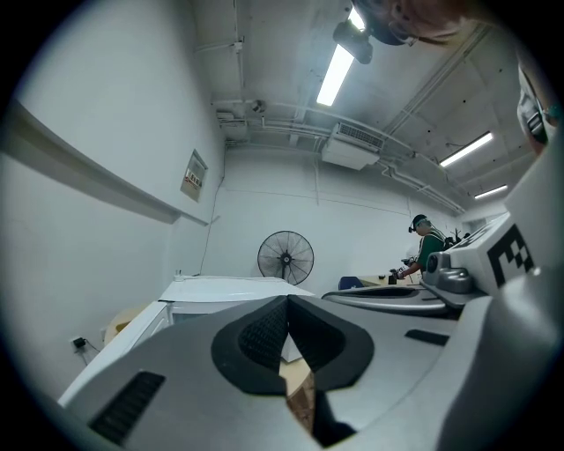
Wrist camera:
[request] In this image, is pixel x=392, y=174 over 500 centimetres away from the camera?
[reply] Nope.
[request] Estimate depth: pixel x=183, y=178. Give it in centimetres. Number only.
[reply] 119.0
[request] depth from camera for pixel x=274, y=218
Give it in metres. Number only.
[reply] 2.111
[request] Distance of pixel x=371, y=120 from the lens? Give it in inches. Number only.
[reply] 65.4
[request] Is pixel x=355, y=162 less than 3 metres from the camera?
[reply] Yep.
